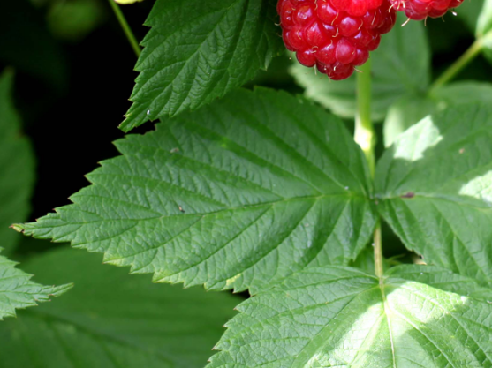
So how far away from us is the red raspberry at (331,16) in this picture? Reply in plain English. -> The red raspberry at (331,16) sits 214 mm from the camera.
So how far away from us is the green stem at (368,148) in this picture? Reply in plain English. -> The green stem at (368,148) sits 260 mm from the camera.
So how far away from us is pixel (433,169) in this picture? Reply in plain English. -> Pixel (433,169) sits 251 mm from the camera.
